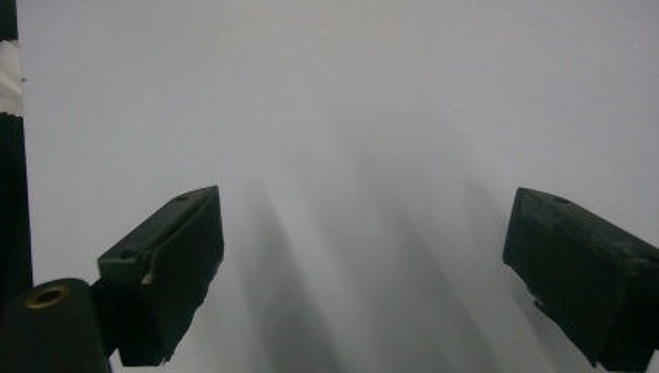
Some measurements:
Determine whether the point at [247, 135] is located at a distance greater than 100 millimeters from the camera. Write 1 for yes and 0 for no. 1
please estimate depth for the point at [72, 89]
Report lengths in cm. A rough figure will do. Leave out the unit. 18
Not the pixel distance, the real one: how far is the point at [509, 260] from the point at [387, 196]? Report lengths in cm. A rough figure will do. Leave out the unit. 6
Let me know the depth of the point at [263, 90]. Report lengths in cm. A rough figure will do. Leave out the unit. 17
